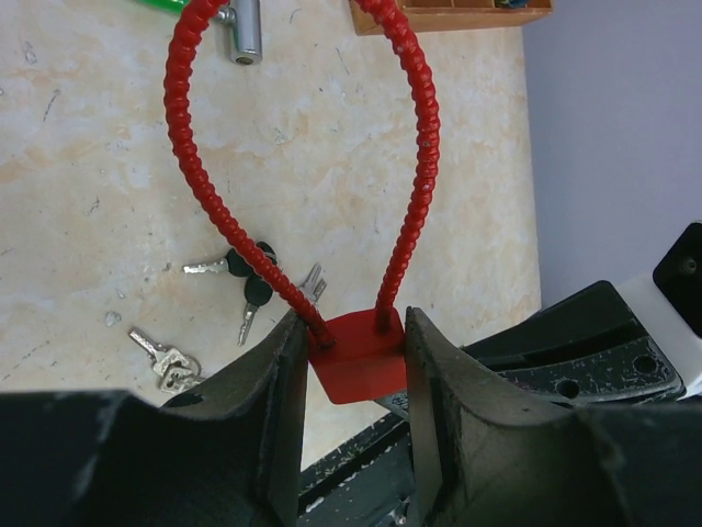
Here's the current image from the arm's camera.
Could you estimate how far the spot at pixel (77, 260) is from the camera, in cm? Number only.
24
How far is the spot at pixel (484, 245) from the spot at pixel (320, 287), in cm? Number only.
27
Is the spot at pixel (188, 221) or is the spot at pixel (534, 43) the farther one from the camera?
spot at pixel (534, 43)
